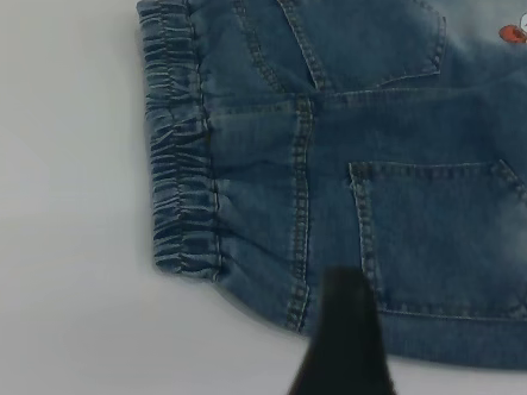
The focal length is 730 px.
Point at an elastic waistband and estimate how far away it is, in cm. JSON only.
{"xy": [186, 248], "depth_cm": 46.3}
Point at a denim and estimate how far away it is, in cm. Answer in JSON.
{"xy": [403, 117], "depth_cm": 54.2}
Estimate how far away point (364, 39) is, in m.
0.588
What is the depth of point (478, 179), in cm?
50.9
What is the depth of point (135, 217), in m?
0.493
